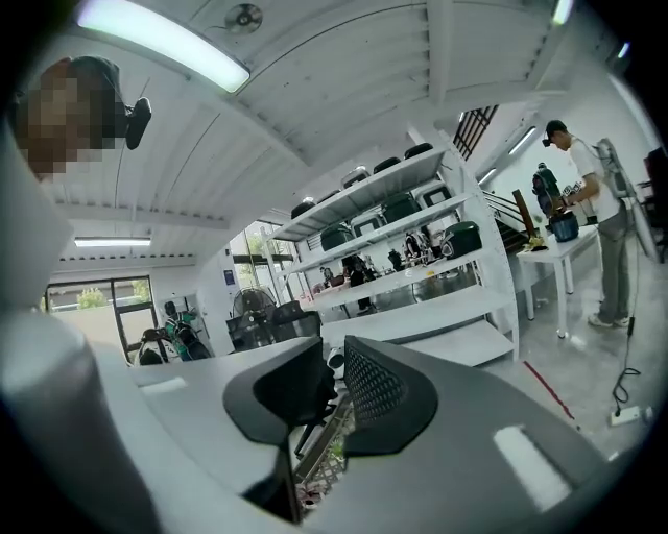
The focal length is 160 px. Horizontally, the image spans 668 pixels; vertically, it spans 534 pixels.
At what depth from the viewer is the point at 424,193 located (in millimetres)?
1180

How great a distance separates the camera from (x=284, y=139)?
1520 millimetres

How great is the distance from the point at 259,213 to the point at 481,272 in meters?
3.206

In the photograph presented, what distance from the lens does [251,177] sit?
76.02 inches

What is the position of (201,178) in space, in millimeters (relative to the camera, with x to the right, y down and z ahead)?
(-1708, -1047, 1519)

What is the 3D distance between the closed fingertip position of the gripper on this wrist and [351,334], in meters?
1.536

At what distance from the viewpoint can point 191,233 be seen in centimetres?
247.3

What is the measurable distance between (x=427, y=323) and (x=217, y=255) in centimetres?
532.6

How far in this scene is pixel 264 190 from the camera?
230.8 centimetres

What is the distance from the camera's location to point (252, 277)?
5088 mm

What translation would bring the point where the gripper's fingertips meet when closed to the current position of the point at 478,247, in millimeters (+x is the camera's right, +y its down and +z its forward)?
(1095, -150, 841)

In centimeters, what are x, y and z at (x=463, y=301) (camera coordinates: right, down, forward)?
(117.6, 38.0, 117.6)

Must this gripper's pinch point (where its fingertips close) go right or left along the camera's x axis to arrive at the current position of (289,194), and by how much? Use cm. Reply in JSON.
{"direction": "left", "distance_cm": 68.4}

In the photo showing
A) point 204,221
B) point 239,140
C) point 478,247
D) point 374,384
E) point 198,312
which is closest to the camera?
point 374,384

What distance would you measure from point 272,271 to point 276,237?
1.240 ft

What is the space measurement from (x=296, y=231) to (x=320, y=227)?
341 mm

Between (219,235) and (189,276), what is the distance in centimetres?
153.6

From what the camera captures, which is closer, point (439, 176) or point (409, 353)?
point (409, 353)

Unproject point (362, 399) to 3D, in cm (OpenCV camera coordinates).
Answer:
(1.7, 8.4, 7.6)

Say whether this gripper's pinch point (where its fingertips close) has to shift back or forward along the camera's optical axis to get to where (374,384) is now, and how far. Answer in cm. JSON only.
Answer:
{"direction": "back", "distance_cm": 3.8}

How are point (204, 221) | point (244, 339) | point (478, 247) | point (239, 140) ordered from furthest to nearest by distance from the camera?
point (244, 339) → point (204, 221) → point (239, 140) → point (478, 247)

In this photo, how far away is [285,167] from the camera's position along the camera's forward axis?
1993mm

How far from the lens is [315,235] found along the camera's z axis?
2.126 metres

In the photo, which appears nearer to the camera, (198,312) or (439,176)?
(439,176)

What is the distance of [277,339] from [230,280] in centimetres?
397.4

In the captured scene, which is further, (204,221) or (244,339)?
(244,339)

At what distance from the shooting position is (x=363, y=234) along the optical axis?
1424mm
